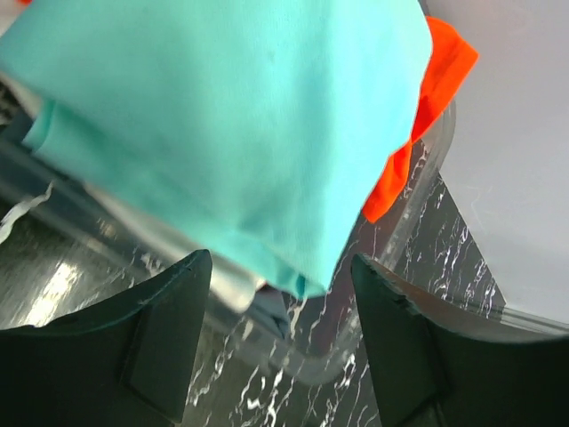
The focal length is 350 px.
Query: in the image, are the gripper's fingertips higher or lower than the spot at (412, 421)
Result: Higher
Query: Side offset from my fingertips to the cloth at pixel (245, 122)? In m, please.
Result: Left 0.017 meters
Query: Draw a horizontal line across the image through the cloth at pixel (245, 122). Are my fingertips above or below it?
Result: Below
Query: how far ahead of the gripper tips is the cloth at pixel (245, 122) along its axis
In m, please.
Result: About 0.057 meters
